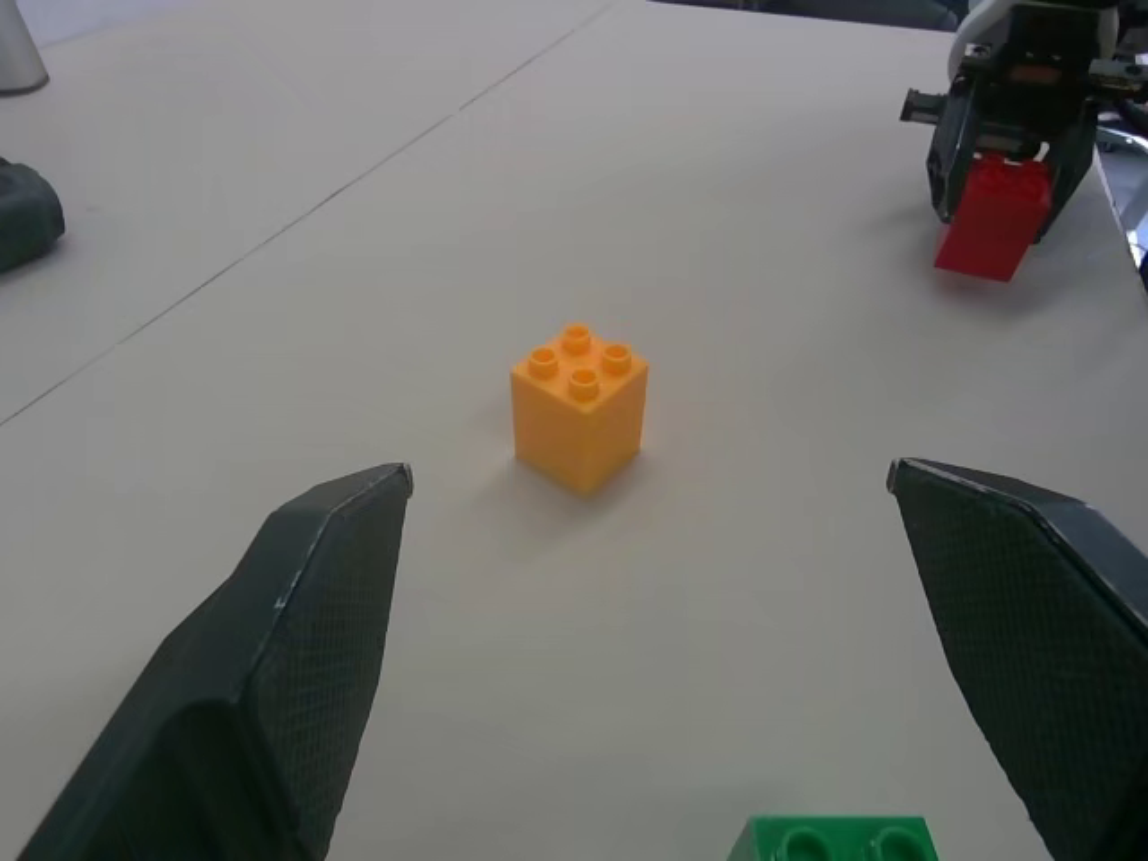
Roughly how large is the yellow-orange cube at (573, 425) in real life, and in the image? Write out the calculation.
Actual size ~ 5.0 cm
Edges: (567, 487), (584, 327)
Apparent size = sqrt((584 - 567)**2 + (487 - 327)**2) = 161 px
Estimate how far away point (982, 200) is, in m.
0.286
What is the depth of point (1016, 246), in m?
0.292
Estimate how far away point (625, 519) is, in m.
0.213
